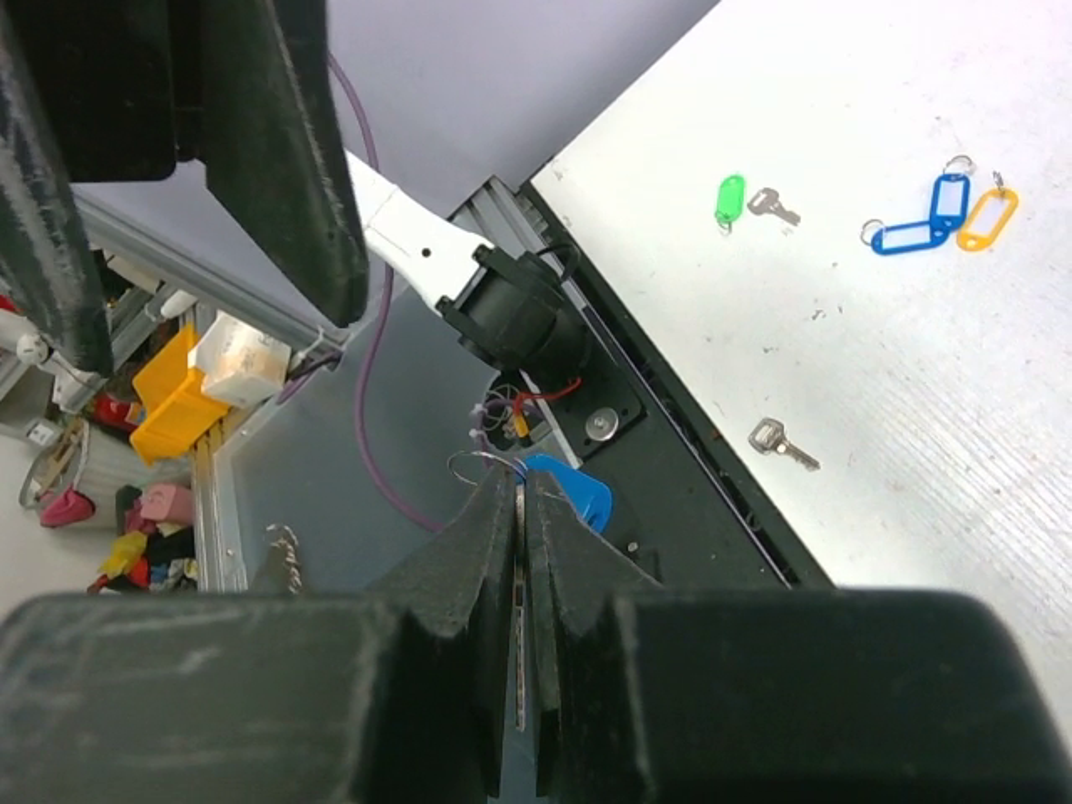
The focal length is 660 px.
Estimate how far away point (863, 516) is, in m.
0.413
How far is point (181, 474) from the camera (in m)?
2.467
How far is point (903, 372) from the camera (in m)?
0.433
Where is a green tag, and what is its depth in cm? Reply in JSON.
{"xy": [731, 191], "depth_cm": 57.1}
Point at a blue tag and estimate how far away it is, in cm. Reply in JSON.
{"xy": [950, 193], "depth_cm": 45.9}
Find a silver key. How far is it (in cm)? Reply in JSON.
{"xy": [767, 436], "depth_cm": 46.9}
